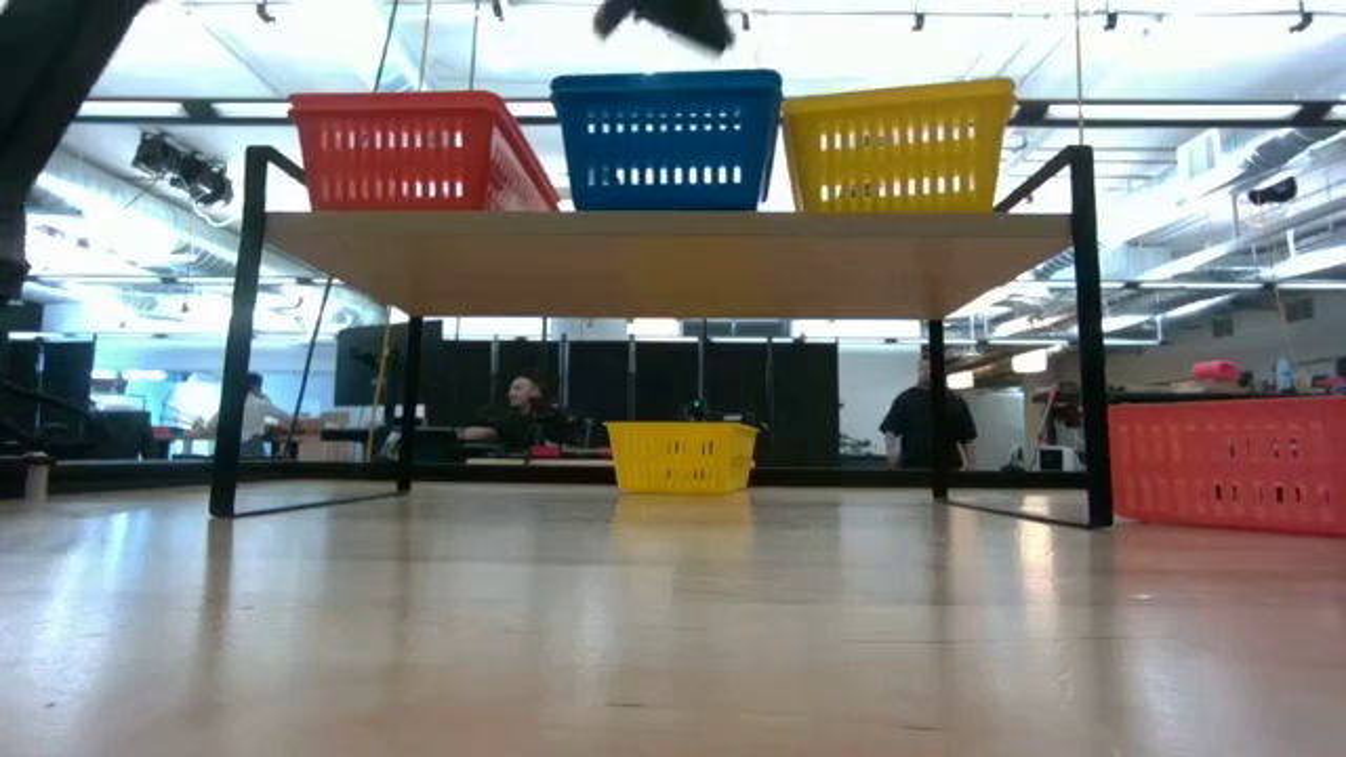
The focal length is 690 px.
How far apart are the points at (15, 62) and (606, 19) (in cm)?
39.7
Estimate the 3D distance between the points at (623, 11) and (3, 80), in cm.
43.7
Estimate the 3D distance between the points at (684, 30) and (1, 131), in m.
0.45
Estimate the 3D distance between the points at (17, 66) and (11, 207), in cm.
8.1
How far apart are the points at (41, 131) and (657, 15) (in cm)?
42.1
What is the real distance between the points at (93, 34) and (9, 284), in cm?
15.9
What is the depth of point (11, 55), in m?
0.39
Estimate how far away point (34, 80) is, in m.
0.39
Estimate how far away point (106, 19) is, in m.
0.42
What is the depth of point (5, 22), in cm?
38.9
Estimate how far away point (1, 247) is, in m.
0.40
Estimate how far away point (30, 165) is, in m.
0.41
